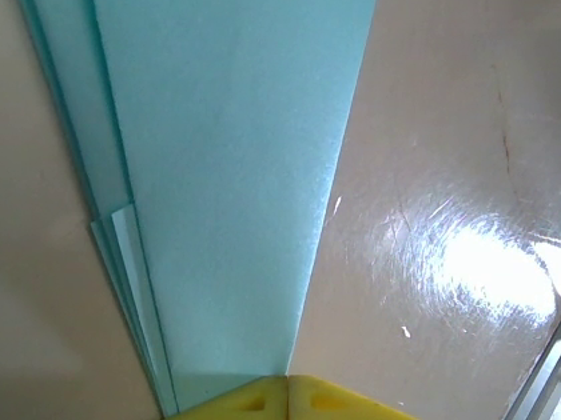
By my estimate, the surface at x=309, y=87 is 8.1 centimetres from the camera.
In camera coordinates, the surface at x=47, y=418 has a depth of 6.3 centimetres.
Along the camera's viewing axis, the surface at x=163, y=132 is 6.4 centimetres out.
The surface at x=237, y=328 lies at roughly 8.2 centimetres from the camera.
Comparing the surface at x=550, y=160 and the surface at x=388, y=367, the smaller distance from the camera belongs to the surface at x=388, y=367.
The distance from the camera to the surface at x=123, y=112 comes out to 6.0 centimetres.
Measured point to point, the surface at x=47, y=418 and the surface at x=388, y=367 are 8.4 centimetres apart.
